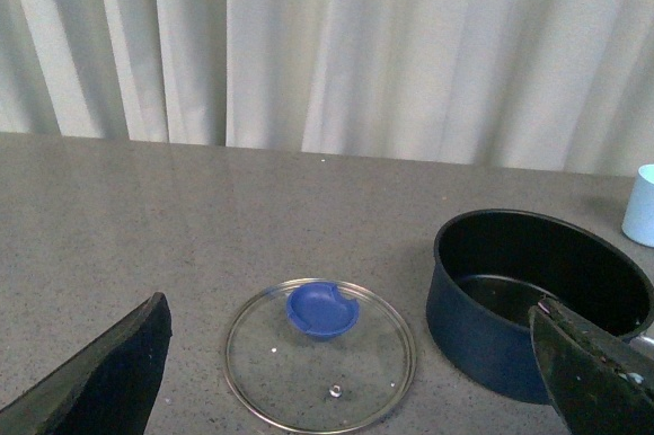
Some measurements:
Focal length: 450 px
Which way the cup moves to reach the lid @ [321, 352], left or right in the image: left.
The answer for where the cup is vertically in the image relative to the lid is up.
